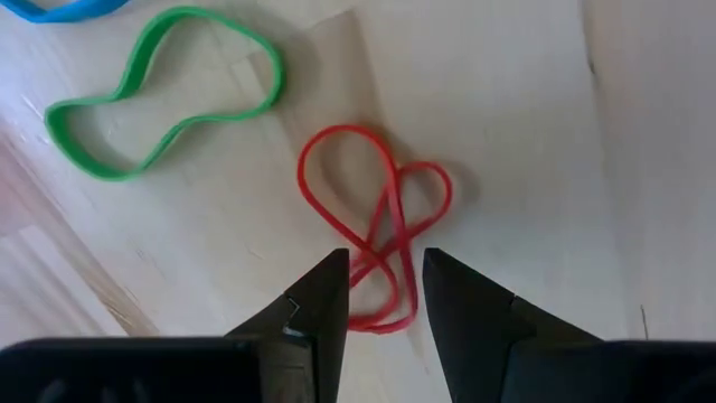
For this image, determine the depth of point (158,77). [metres] No need to be exact. Approximately 0.10 meters
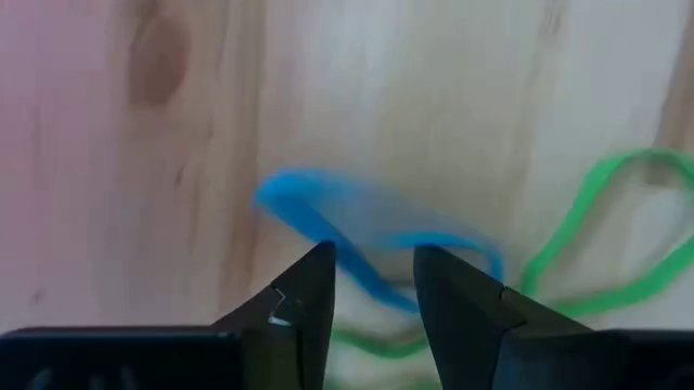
For this image, determine the depth of point (223,241). [metres] No need to be exact. Approximately 0.11 meters
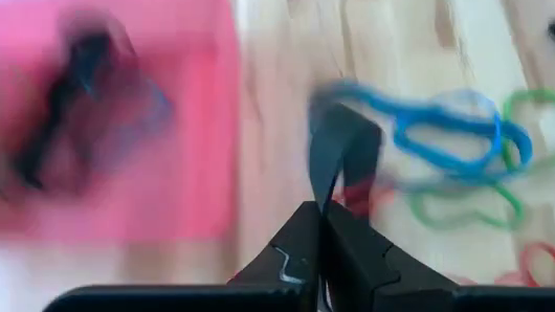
For this image, determine the depth of point (258,3). [metres] No need to be exact. Approximately 0.30 meters
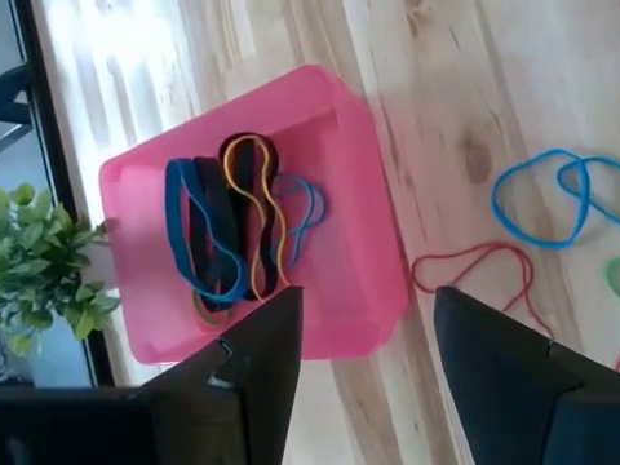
For this image, determine the depth of point (168,251). [metres] No need to be exact. Approximately 0.43 meters
